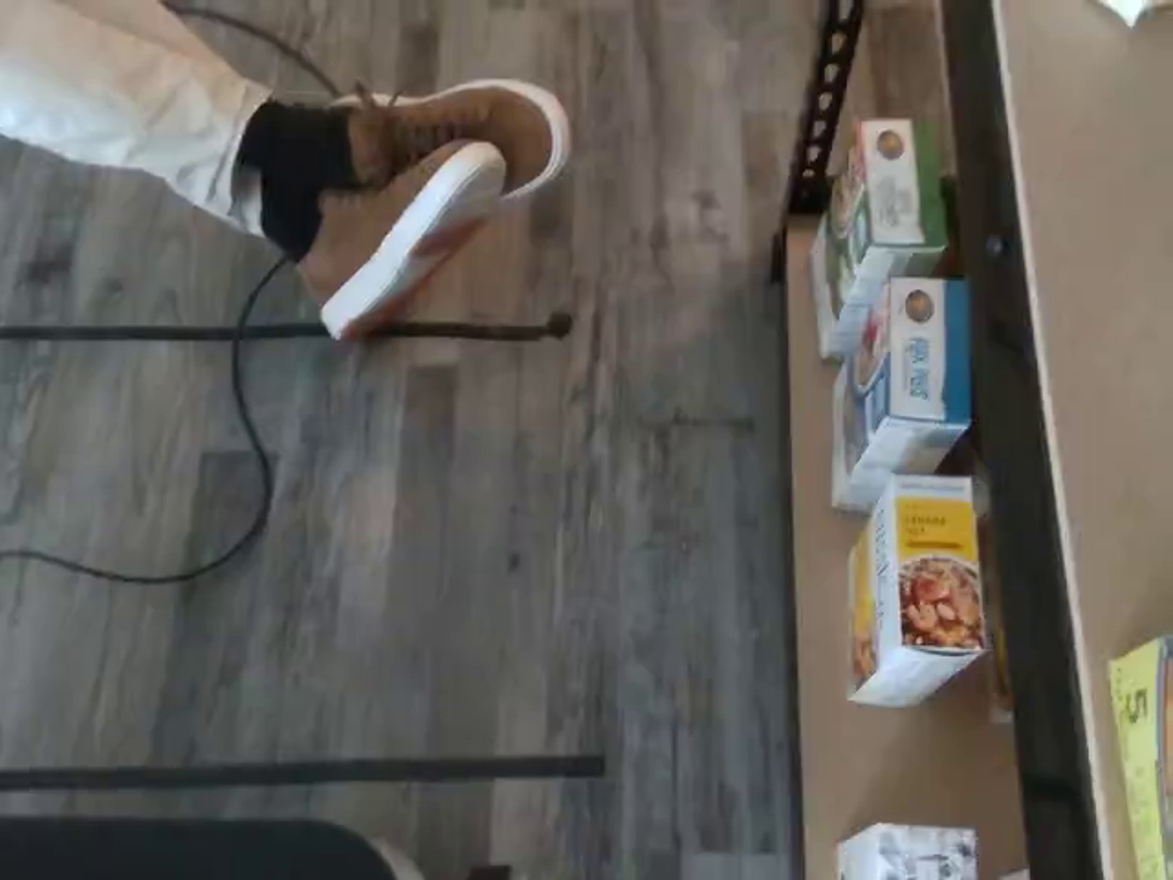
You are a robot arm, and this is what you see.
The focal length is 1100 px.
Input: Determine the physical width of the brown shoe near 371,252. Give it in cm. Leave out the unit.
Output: 10.5
